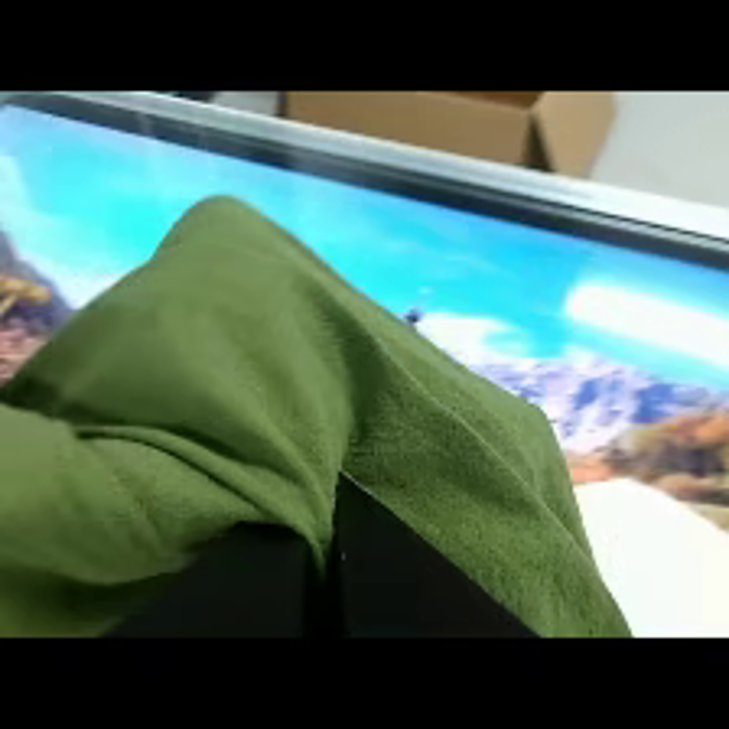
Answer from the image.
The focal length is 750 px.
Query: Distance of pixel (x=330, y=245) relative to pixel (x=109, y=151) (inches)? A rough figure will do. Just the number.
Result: 18
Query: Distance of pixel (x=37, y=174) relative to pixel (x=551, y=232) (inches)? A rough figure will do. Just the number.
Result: 31
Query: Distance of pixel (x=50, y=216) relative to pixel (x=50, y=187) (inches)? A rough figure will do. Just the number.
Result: 3
